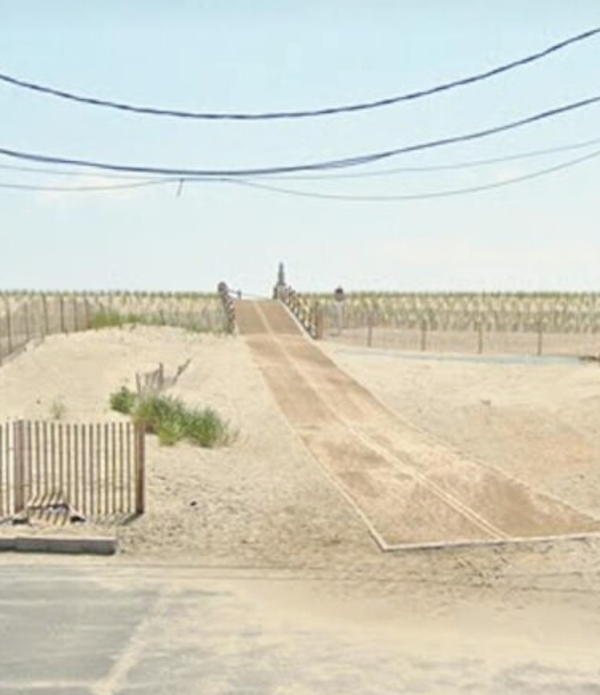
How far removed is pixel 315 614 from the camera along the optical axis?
883cm

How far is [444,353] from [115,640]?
133 feet

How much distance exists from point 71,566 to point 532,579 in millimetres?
5481

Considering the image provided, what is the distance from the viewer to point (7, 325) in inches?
1395

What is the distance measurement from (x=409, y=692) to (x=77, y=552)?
6.20 m

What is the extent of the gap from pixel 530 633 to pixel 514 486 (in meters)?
7.99

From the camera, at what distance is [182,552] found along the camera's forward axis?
37.9 ft

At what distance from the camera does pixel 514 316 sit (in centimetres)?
7816

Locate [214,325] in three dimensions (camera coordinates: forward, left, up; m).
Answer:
(52.44, 4.88, 1.19)

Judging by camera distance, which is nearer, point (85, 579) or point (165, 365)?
point (85, 579)

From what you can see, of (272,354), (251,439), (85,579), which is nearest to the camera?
(85,579)

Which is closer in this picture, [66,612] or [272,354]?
[66,612]

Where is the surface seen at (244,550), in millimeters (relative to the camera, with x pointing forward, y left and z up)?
(11724, 718, -2652)

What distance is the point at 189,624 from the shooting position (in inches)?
324

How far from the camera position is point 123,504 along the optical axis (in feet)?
44.0

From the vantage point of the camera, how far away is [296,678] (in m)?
6.65

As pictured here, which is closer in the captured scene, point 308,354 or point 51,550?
point 51,550

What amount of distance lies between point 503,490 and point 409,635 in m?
8.12

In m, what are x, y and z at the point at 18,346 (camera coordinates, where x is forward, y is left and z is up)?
(32.51, 10.02, 0.01)

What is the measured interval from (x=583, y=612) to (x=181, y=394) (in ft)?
59.2

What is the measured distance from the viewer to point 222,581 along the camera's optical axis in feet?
33.4

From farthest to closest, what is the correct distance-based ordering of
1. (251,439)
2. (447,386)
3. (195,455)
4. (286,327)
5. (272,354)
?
(286,327) → (272,354) → (447,386) → (251,439) → (195,455)

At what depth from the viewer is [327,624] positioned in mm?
8453
